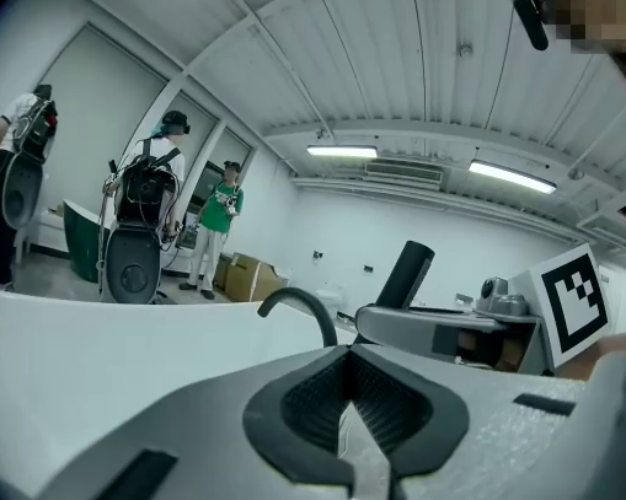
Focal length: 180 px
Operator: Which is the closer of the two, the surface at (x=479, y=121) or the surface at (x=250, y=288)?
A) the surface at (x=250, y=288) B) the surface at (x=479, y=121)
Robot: B
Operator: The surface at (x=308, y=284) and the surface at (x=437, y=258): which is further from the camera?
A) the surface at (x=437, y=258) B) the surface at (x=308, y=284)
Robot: B
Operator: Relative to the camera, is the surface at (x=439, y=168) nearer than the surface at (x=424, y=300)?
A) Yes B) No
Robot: A
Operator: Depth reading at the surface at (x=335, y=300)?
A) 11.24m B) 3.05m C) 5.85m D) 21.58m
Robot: B
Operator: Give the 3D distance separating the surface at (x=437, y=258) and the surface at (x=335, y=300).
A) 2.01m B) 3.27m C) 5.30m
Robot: A
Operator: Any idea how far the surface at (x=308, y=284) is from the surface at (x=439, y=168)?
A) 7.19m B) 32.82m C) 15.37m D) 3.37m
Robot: D
